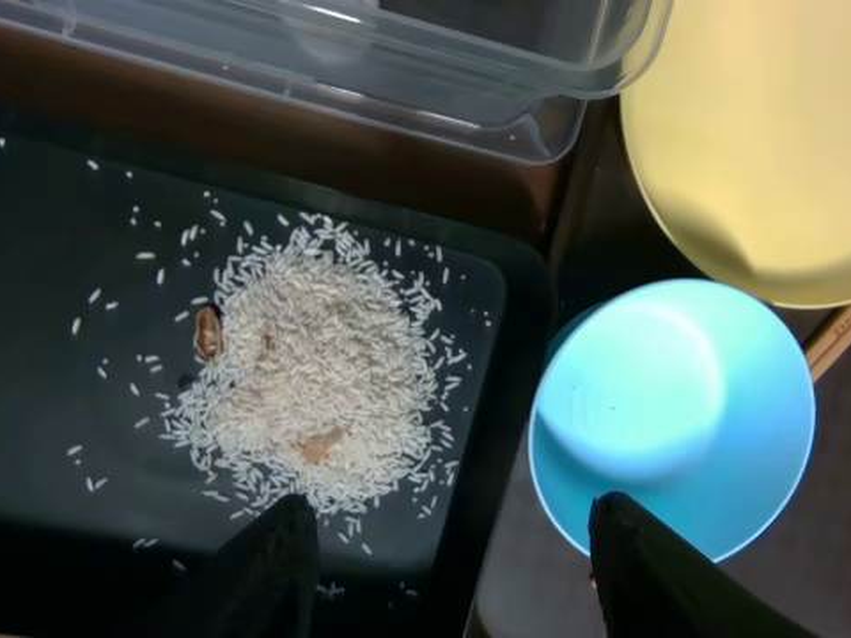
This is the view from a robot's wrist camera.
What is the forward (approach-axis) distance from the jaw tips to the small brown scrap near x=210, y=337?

The small brown scrap near x=210, y=337 is 142 mm ahead.

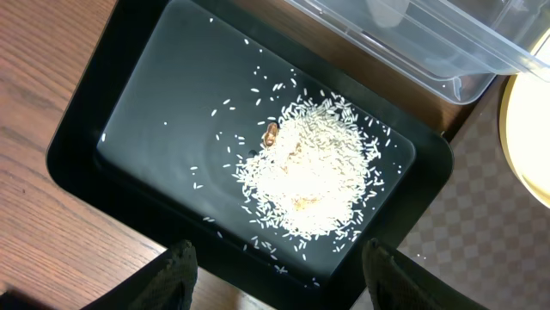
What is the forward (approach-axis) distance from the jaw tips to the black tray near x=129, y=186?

The black tray near x=129, y=186 is 145 mm ahead.

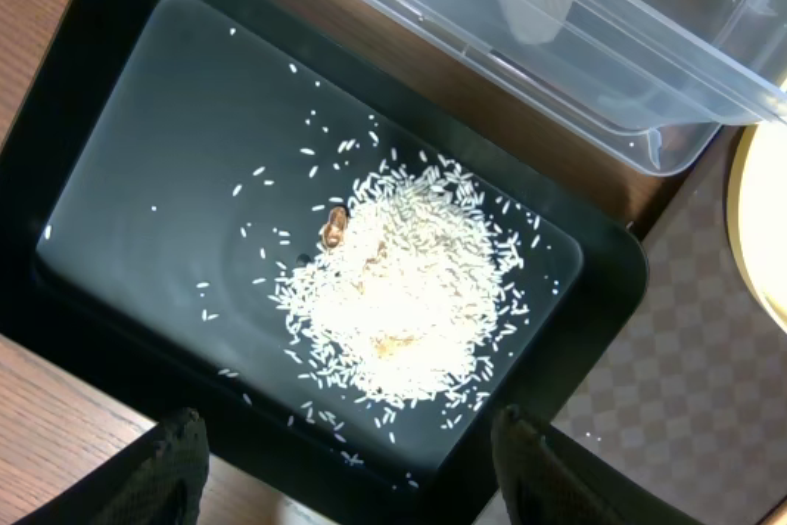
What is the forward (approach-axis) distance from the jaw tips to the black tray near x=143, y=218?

The black tray near x=143, y=218 is 159 mm ahead.

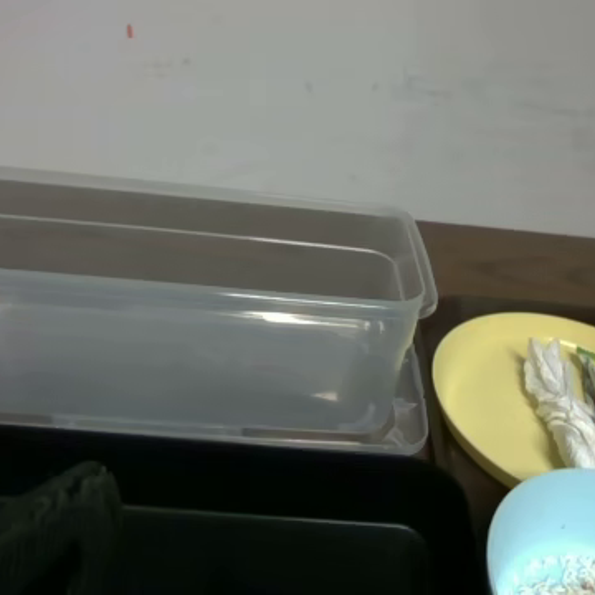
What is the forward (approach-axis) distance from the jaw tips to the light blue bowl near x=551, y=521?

The light blue bowl near x=551, y=521 is 115 mm ahead.

